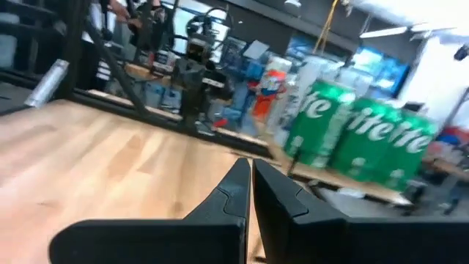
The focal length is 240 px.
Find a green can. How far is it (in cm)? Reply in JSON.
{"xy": [321, 118], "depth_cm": 30.3}
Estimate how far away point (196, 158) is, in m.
0.587
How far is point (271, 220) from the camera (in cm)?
7.4
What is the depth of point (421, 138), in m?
0.324
